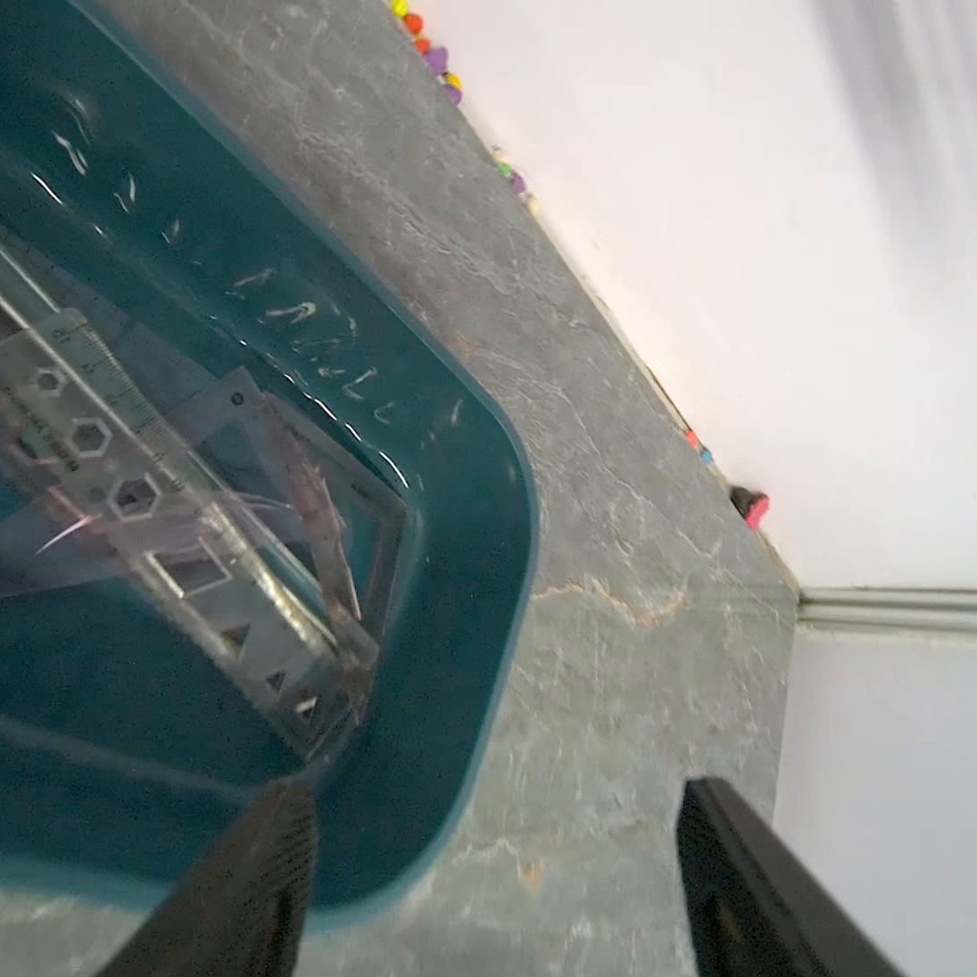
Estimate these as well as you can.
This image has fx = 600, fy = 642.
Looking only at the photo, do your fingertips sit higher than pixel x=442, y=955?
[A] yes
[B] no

[A] yes

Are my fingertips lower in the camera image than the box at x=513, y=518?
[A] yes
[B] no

[A] yes

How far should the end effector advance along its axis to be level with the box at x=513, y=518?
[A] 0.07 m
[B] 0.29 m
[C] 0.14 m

[C] 0.14 m

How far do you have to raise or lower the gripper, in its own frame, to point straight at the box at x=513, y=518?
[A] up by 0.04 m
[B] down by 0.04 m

[B] down by 0.04 m

